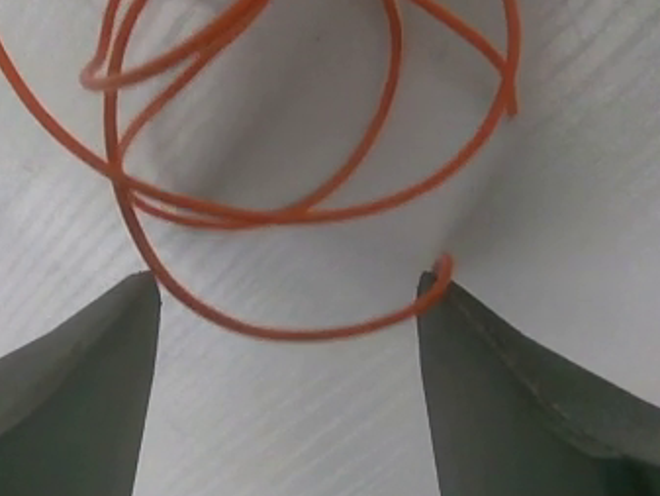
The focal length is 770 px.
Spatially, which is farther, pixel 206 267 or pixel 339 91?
pixel 206 267

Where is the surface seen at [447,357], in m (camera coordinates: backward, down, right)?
(-0.128, 0.018, 0.019)

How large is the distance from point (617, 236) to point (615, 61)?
1.38 inches

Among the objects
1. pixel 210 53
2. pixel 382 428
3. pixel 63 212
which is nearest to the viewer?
pixel 210 53

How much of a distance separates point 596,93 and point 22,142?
11.1 cm

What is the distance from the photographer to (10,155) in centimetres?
15.4

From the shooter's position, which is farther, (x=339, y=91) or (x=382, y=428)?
(x=382, y=428)

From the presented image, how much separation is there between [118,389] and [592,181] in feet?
0.307

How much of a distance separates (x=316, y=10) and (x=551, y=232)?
0.063 meters

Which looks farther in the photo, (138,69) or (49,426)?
(138,69)

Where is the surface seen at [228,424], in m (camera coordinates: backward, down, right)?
(-0.185, 0.042, -0.025)

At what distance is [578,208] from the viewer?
14.9 centimetres

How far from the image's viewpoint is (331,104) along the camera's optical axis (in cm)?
14.3

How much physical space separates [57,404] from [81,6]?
8.0 centimetres

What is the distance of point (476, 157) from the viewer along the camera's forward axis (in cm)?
14.6

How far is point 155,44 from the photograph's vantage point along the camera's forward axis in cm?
13.9

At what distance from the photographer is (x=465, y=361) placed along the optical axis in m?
0.115

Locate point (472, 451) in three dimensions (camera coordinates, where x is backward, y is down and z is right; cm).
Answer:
(-11.1, 2.9, 2.0)

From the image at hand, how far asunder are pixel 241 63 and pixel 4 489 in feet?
0.294

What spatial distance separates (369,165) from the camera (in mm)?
148

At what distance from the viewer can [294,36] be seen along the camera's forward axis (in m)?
0.137

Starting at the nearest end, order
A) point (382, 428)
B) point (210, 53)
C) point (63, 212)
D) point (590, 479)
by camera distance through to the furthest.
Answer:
point (590, 479) → point (210, 53) → point (63, 212) → point (382, 428)

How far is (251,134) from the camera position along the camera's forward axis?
5.78 inches
